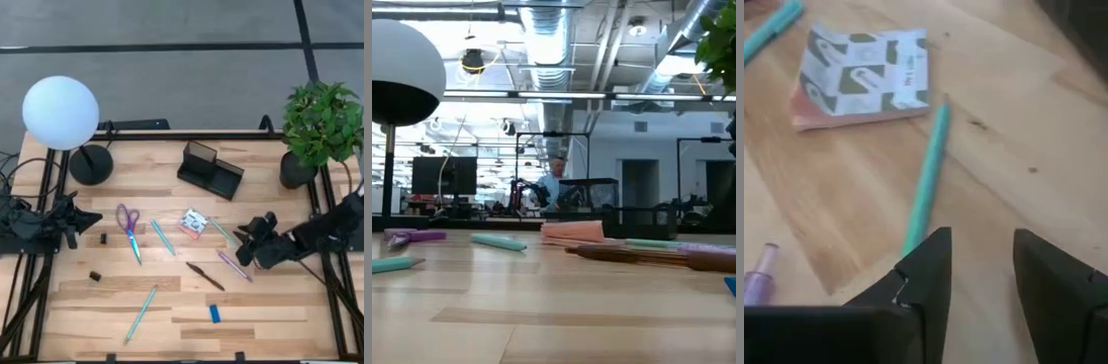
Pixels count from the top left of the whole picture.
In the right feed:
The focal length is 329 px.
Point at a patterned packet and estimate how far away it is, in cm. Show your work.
Location: (862, 75)
Edge pixels: (799, 77), (928, 75)
Span in pixels = √((928 - 799)² + (77 - 75)²) = 129 px
Actual span ≈ 7.3 cm
Depth = focal length · actual span / span in pixels = 329 · 7.3 / 129 = 18.6 cm
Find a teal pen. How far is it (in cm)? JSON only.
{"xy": [925, 186], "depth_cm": 14.9}
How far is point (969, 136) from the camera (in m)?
0.167
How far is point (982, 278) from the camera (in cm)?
12.4
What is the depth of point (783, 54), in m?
0.235
